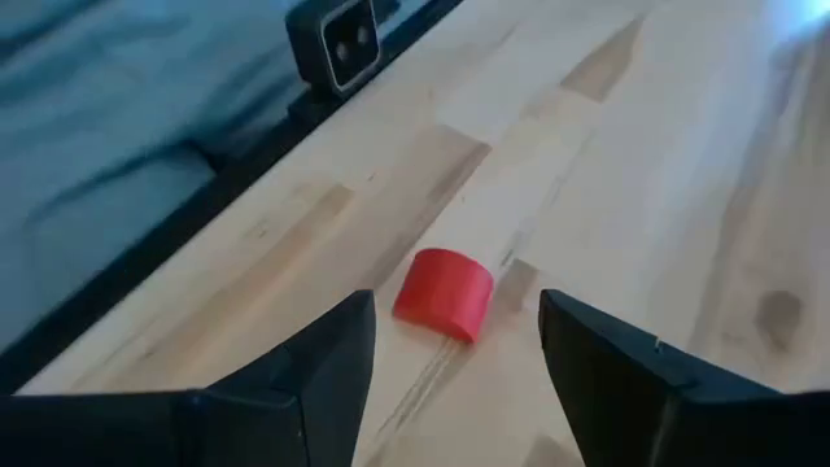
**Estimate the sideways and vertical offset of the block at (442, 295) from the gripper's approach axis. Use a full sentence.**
To center the block at (442, 295) on the tool axis, the gripper moves 0.3 cm left and 2.9 cm down.

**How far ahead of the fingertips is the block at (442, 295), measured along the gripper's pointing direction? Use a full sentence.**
The axial distance from the jaws to the block at (442, 295) is 6.0 cm.

